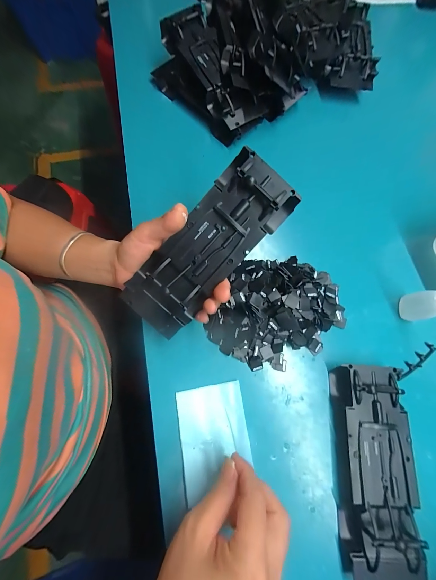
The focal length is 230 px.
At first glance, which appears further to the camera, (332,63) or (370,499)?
(332,63)

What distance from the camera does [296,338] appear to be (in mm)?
275

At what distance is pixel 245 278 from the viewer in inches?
11.28

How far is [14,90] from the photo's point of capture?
4.017 ft

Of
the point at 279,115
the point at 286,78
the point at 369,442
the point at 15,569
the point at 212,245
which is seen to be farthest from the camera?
the point at 15,569

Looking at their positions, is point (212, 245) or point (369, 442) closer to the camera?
point (212, 245)

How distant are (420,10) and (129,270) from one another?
809 millimetres

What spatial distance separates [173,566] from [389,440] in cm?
22.7

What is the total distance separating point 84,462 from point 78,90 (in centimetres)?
165.0

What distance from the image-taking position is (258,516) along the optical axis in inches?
6.74

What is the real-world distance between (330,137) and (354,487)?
0.561 metres

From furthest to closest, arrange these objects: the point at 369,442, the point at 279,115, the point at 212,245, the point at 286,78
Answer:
the point at 279,115, the point at 286,78, the point at 369,442, the point at 212,245

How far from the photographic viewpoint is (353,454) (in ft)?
0.806

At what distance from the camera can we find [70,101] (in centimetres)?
120.6

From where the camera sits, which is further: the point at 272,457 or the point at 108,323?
the point at 108,323

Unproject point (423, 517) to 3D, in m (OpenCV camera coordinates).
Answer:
(0.204, 0.227, 0.242)

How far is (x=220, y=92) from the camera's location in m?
0.318

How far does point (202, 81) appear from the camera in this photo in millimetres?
325

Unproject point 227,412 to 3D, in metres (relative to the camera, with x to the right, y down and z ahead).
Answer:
(0.010, 0.134, 0.258)

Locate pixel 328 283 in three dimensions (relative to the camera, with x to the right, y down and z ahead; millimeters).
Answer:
(146, -10, 308)

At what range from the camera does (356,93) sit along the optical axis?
392 mm

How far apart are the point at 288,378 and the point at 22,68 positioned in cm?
196.7

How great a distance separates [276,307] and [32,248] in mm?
307
